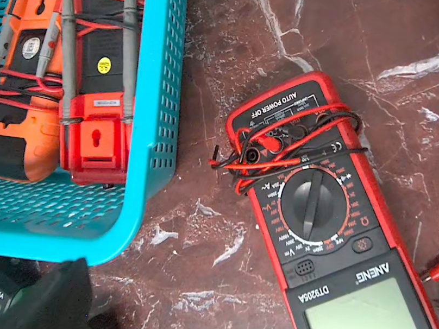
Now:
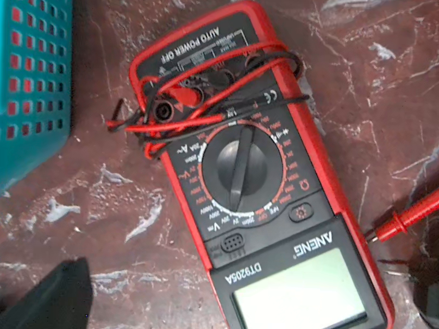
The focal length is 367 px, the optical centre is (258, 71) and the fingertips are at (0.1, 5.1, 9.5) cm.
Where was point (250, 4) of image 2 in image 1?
[319, 74]
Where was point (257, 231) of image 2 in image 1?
[325, 258]
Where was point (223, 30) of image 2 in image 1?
[299, 94]
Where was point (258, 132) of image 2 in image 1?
[327, 175]
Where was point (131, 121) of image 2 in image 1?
[228, 161]
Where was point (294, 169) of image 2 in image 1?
[356, 207]
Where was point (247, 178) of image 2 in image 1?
[317, 213]
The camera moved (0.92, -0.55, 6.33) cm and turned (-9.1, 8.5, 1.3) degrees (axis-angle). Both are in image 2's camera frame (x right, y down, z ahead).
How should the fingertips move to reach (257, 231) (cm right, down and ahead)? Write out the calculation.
Same point in image 1: (325, 258)
Lens distortion: small
With the camera's turn undone = (325, 258) rotated by (9.1, -8.5, -1.3) degrees = (271, 186)
Shift in y = 186 - 231 = -45 px
Pixels from centre = 186 - 71 = 115 px
Depth = (focal length × move down - pixels from centre × move ahead) / shift = (367 × (-0.55) - 115 × 6.33) / (-45) = (-201.85 - 727.95) / (-45) = -929.8 / (-45) = 20.7 cm
Right of the camera ≈ -0.1 cm
Down from the camera ≈ 8.5 cm
Offset = (right, down, depth) - fingertips = (-0.1, 8.5, 20.7) - (0.1, 5.1, 9.5) = (-0.2, 3.4, 11.2) cm
Between the fingers? no
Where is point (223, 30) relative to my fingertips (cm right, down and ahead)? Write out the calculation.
Same point in image 1: (299, 94)
Lens distortion: small
With the camera's turn undone = (299, 94) rotated by (9.1, -8.5, -1.3) degrees = (244, 35)
Shift in x = 244 - 223 = 21 px
Pixels from centre = 244 - 258 = -14 px
Depth = (focal length × move right - pixels from centre × move ahead) / shift = (367 × 0.92 - (-14) × 6.33) / 21 = (337.64 - (-88.62)) / 21 = 426.26 / 21 = 20.3 cm
Right of the camera ≈ -1.9 cm
Down from the camera ≈ -2.1 cm
Offset = (right, down, depth) - fingertips = (-1.9, -2.1, 20.3) - (0.1, 5.1, 9.5) = (-2.0, -7.2, 10.8) cm
Between the fingers? no
